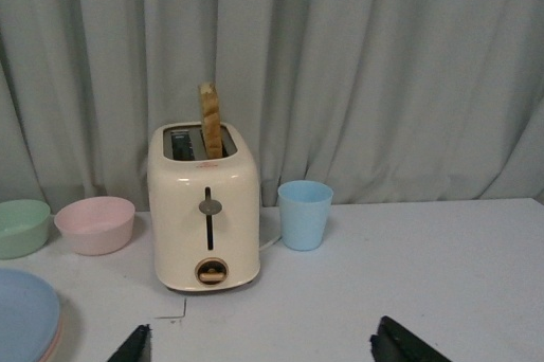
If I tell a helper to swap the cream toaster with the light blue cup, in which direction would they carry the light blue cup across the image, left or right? left
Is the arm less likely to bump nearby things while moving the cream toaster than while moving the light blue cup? no
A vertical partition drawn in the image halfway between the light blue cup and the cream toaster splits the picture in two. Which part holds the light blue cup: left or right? right
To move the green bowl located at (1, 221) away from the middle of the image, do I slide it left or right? left
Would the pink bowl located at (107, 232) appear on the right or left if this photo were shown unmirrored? left
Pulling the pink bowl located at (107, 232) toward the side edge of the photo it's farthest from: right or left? right
